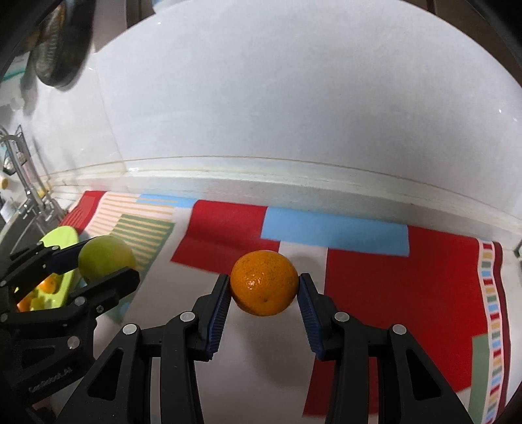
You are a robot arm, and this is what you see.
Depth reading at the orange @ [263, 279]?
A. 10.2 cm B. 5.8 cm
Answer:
A. 10.2 cm
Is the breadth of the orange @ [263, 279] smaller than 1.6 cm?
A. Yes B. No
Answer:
B. No
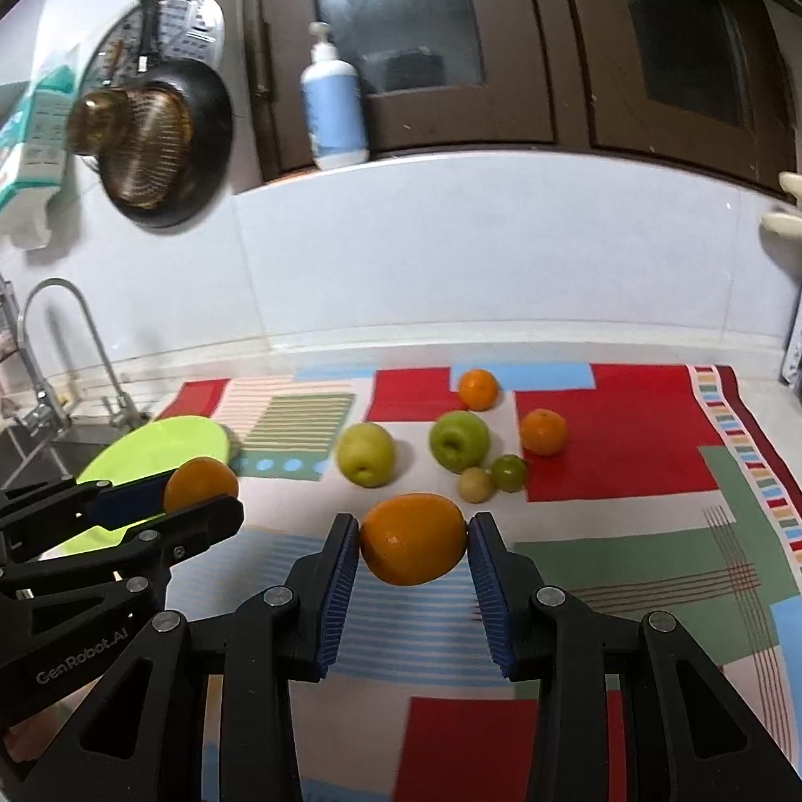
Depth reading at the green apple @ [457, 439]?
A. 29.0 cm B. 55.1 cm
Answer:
A. 29.0 cm
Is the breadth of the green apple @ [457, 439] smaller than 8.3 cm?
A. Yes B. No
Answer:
A. Yes
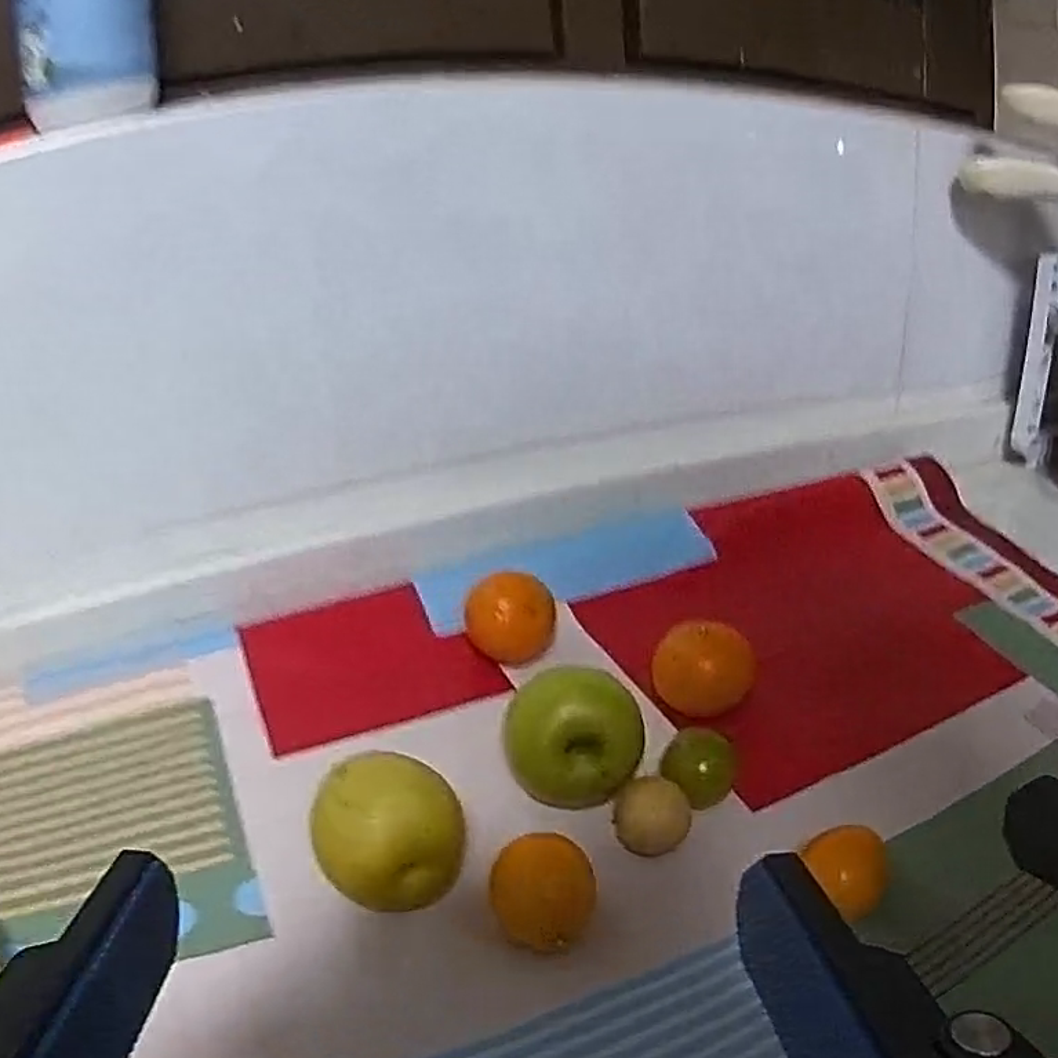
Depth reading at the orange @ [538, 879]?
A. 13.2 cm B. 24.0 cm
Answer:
B. 24.0 cm
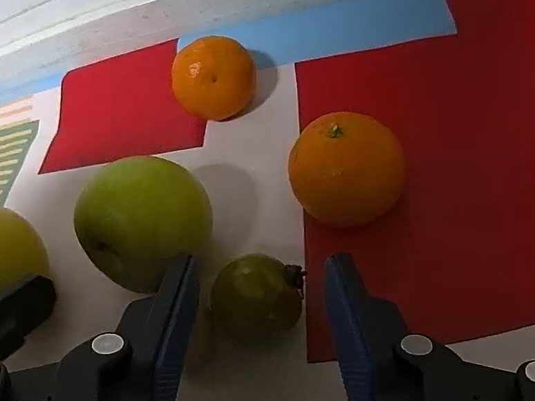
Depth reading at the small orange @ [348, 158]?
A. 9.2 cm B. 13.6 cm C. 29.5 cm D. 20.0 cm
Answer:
B. 13.6 cm
